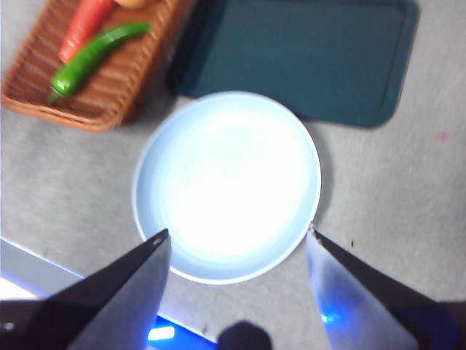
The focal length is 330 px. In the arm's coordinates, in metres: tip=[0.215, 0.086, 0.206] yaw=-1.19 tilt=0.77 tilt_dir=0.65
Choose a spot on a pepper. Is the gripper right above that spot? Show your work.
Pepper: at (70, 78)
Going straight down, the gripper lands at: (288, 272)
Gap right in the image: about -0.260 m
Gap up in the image: about 0.236 m
Image right, in the arm's axes = (cos(yaw), sin(yaw)) = (cos(-1.19), sin(-1.19)) = (0.372, -0.928)
Image up, in the arm's axes = (-sin(yaw), cos(yaw)) = (0.928, 0.372)
Move = gap right * image right + gap up * image up = -0.260 * (0.372, -0.928) + 0.236 * (0.928, 0.372) = (0.122, 0.329) m
New position = tip + move = (0.215, 0.086) + (0.122, 0.329) = (0.337, 0.415) m
Distance to move = sqrt(0.122^2 + 0.329^2) = 0.351 m
Lined up (within 0.02 m)? 0.351 >= 0.02, so no
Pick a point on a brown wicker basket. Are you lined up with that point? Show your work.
Brown wicker basket: at (111, 87)
Going straight down, the gripper lands at: (288, 272)
Gap right in the image: about -0.218 m
Gap up in the image: about 0.233 m
Image right, in the arm's axes = (cos(yaw), sin(yaw)) = (cos(-1.19), sin(-1.19)) = (0.372, -0.928)
Image up, in the arm's axes = (-sin(yaw), cos(yaw)) = (0.928, 0.372)
Move = gap right * image right + gap up * image up = -0.218 * (0.372, -0.928) + 0.233 * (0.928, 0.372) = (0.135, 0.289) m
New position = tip + move = (0.215, 0.086) + (0.135, 0.289) = (0.350, 0.375) m
Distance to move = sqrt(0.135^2 + 0.289^2) = 0.319 m
Lined up (within 0.02 m)? 0.319 >= 0.02, so no
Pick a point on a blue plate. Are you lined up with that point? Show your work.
Blue plate: at (227, 176)
Going straight down, the gripper lands at: (288, 272)
Gap right in the image: about -0.061 m
Gap up in the image: about 0.101 m
Image right, in the arm's axes = (cos(yaw), sin(yaw)) = (cos(-1.19), sin(-1.19)) = (0.372, -0.928)
Image up, in the arm's axes = (-sin(yaw), cos(yaw)) = (0.928, 0.372)
Move = gap right * image right + gap up * image up = -0.061 * (0.372, -0.928) + 0.101 * (0.928, 0.372) = (0.071, 0.094) m
New position = tip + move = (0.215, 0.086) + (0.071, 0.094) = (0.286, 0.180) m
Distance to move = sqrt(0.071^2 + 0.094^2) = 0.118 m
Lined up (within 0.02 m)? 0.118 >= 0.02, so no
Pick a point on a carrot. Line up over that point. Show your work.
Carrot: at (91, 12)
Going straight down, the gripper lands at: (288, 272)
Gap right in the image: about -0.240 m
Gap up in the image: about 0.330 m
Image right, in the arm's axes = (cos(yaw), sin(yaw)) = (cos(-1.19), sin(-1.19)) = (0.372, -0.928)
Image up, in the arm's axes = (-sin(yaw), cos(yaw)) = (0.928, 0.372)
Move = gap right * image right + gap up * image up = -0.240 * (0.372, -0.928) + 0.330 * (0.928, 0.372) = (0.217, 0.345) m
New position = tip + move = (0.215, 0.086) + (0.217, 0.345) = (0.432, 0.431) m
Distance to move = sqrt(0.217^2 + 0.345^2) = 0.408 m
Lined up before the move (within 0.02 m)? 0.408 >= 0.02, so no
